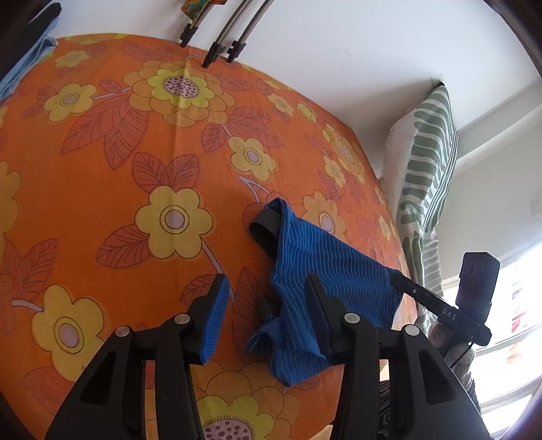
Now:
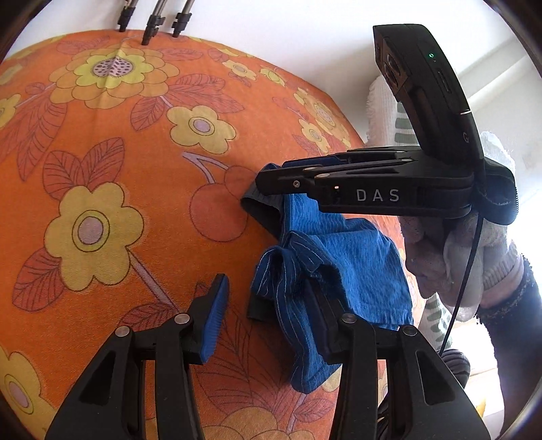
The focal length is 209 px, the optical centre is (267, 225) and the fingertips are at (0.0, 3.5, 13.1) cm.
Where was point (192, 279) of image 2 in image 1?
[241, 265]
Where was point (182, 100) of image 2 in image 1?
[238, 131]
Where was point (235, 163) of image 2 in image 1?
[274, 189]
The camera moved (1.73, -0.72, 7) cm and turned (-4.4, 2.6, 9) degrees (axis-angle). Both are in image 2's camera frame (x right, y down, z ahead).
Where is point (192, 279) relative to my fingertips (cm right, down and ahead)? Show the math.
In image 1: (241, 265)
Lens distortion: too large to triangulate
Estimated depth: about 11.6 cm
Right of the camera: about -4.5 cm
Down from the camera: about 3.2 cm
From the fingertips = (right, down, depth) - fingertips = (-4.5, 3.2, 11.6) - (0.0, 3.5, 13.1) = (-4.5, -0.3, -1.5) cm
Would closing now pinch that exact spot? maybe
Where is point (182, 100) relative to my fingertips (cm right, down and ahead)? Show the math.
In image 1: (238, 131)
Lens distortion: too large to triangulate
Estimated depth: about 17.4 cm
Right of the camera: about -8.7 cm
Down from the camera: about -12.8 cm
From the fingertips = (right, down, depth) - fingertips = (-8.7, -12.8, 17.4) - (0.0, 3.5, 13.1) = (-8.7, -16.3, 4.3) cm
Would closing now pinch that exact spot? no
